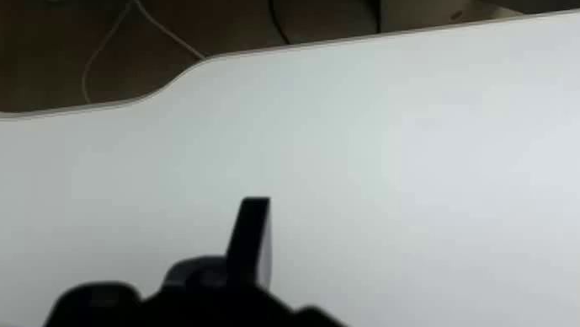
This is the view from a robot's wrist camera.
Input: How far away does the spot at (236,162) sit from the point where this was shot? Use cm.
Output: 55.5 cm.
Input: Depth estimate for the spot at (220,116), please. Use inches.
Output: 21.4 in.
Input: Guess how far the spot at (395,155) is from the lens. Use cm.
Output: 54.9 cm.
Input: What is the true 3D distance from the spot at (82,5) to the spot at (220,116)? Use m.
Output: 1.022 m.
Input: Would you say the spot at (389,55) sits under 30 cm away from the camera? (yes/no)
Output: No.
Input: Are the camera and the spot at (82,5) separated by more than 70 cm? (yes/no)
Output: Yes.
